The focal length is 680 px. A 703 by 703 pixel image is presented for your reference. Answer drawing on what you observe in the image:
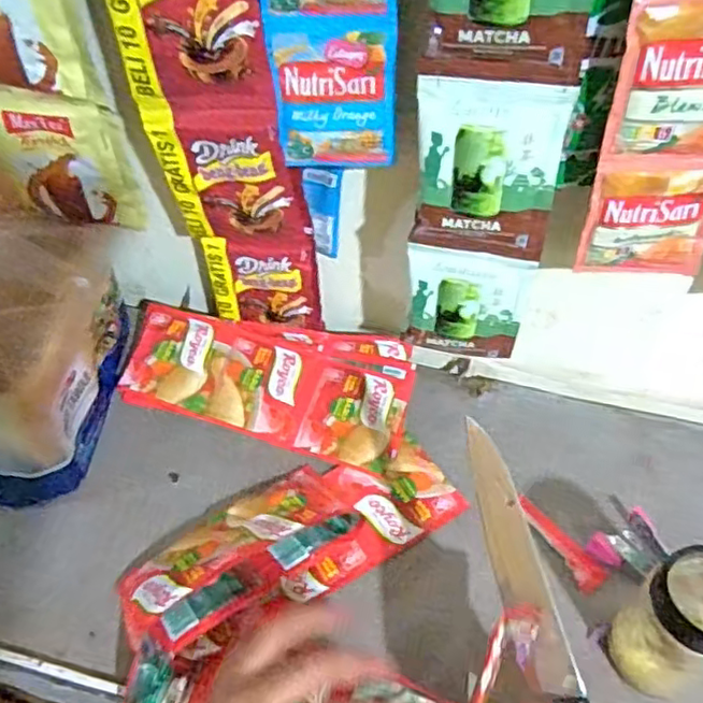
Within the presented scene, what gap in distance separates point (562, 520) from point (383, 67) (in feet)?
1.085

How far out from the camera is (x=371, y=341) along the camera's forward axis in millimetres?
571

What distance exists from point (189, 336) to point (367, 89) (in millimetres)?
263

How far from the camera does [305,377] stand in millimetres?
547

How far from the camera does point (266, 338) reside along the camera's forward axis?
0.569 metres

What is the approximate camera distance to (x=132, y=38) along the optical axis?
15.09 inches

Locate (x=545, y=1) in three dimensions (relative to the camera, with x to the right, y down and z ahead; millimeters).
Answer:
(92, -165, 320)

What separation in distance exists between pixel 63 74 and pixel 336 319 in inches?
10.78

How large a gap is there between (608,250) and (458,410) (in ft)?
0.602

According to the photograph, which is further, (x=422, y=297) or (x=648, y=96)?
(x=422, y=297)

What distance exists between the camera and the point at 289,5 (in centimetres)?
36.7

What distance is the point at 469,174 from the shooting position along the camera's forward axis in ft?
1.266

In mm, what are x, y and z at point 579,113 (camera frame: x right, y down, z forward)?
(127, -133, 378)

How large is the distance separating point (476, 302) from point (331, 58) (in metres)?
0.179

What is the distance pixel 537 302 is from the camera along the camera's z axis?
0.524 meters

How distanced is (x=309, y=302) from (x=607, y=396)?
0.256 m

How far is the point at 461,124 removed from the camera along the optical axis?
14.63 inches

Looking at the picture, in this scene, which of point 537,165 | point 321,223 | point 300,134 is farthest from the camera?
point 321,223

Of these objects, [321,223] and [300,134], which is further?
[321,223]

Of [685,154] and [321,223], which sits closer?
[685,154]

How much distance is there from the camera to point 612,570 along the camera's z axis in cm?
45.9

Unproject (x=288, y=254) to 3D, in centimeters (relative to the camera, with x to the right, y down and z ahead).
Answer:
(-4.8, -7.4, 51.3)

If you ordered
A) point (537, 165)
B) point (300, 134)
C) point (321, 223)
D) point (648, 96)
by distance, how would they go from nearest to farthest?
point (648, 96)
point (537, 165)
point (300, 134)
point (321, 223)
